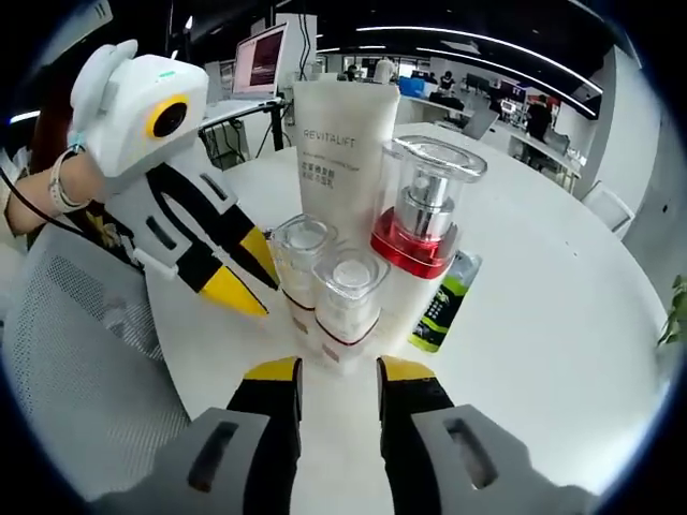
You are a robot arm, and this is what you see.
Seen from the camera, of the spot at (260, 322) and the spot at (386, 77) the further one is the spot at (386, 77).
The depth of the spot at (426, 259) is 3 inches.
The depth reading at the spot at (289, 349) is 7 inches.
